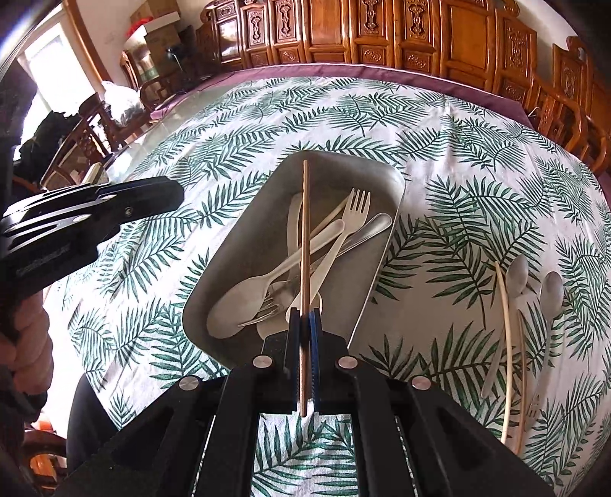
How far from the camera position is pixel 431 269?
0.20 metres

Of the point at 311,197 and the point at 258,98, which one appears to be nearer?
the point at 311,197

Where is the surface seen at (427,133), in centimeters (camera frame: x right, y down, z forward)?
(19.6, -19.7, 29.8)

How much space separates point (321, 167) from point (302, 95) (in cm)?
33.6

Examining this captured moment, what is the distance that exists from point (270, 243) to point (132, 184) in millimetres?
146

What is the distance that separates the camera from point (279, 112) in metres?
0.40

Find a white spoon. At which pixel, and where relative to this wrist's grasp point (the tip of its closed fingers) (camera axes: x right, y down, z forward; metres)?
[244,294], offset (-0.047, -0.008, 0.049)

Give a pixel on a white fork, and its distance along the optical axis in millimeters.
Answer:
[355, 207], 233 millimeters

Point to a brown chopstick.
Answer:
(306, 229)

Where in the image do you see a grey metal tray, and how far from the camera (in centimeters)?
[248, 245], 21.0 centimeters

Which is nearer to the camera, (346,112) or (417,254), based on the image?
(417,254)

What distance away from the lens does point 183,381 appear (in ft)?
0.21

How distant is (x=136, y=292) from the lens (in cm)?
24.7

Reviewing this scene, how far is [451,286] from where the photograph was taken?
18.4cm

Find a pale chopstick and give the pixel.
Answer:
(507, 338)

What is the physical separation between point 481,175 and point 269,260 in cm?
30.0

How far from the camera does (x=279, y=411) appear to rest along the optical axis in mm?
67

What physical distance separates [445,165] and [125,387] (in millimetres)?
488

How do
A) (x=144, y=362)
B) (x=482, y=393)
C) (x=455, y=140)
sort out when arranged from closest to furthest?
(x=482, y=393)
(x=144, y=362)
(x=455, y=140)

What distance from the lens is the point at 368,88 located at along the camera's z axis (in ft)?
1.36

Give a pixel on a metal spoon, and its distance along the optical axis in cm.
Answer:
[376,224], 22.6 cm

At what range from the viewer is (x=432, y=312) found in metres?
0.18

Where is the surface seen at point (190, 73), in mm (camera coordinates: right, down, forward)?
(-802, -1308, 1133)
